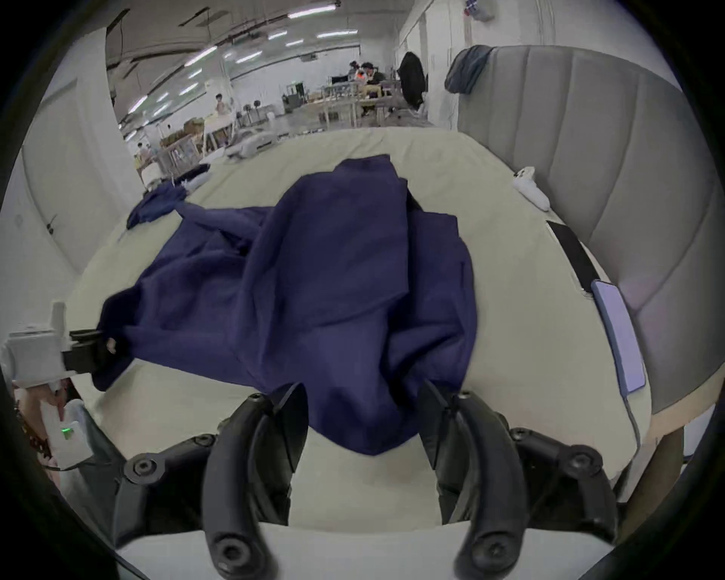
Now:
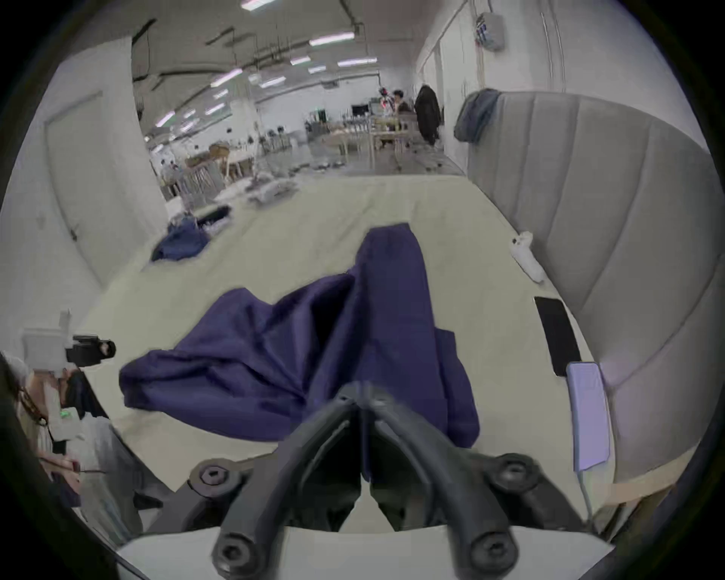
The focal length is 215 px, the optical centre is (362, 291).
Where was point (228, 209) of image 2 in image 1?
[206, 166]
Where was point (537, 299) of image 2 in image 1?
[549, 223]
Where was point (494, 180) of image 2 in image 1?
[487, 127]
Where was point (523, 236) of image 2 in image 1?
[525, 170]
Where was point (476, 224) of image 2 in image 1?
[474, 162]
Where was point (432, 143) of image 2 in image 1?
[416, 107]
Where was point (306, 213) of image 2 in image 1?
[292, 157]
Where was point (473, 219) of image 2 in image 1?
[470, 159]
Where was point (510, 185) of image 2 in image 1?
[505, 129]
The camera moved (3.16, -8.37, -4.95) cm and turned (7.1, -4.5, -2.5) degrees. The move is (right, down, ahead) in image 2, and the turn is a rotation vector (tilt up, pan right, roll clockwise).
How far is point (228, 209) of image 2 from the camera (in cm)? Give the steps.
In image 1: (206, 166)
Lens distortion: too large to triangulate
Depth by eye: about 74.2 cm
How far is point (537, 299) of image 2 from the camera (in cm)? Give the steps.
In image 1: (549, 223)
Lens distortion: too large to triangulate
Depth by eye: about 30.6 cm
